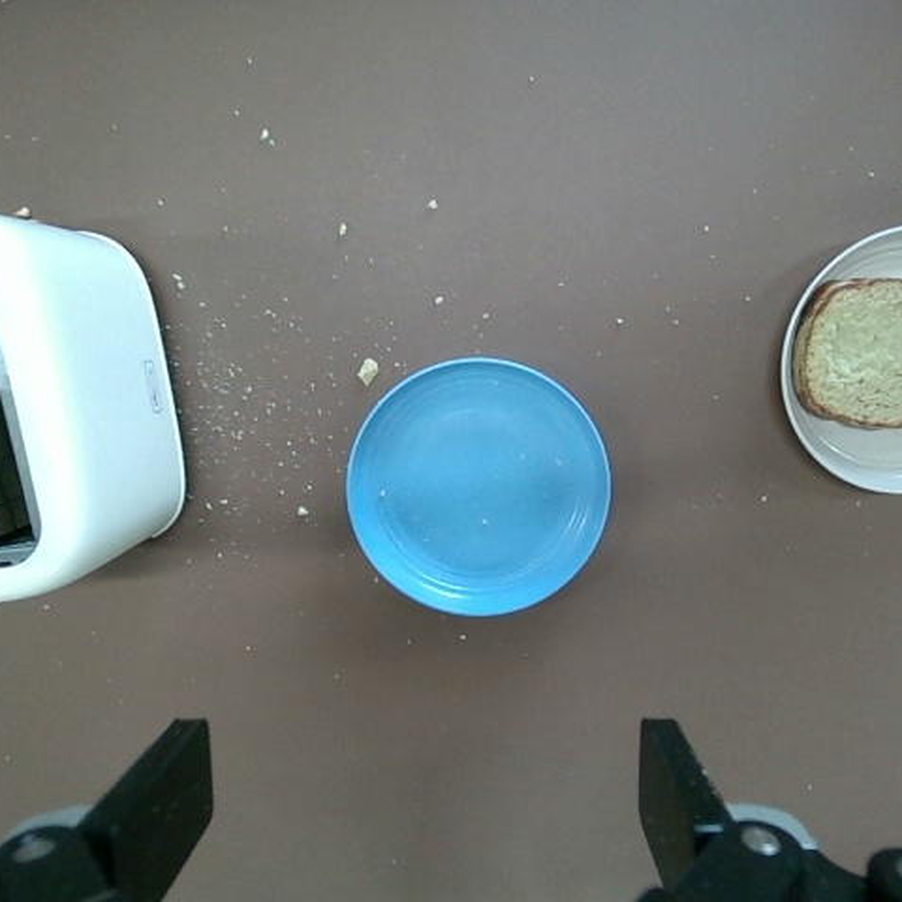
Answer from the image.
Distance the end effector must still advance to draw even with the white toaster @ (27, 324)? Something like 0.238 m.
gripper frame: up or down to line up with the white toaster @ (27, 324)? Shift up.
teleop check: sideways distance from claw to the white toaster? Looks like 0.233 m to the left.
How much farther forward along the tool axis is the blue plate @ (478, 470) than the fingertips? 0.403 m or so.
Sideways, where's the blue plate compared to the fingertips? It comes to 0.013 m to the right.
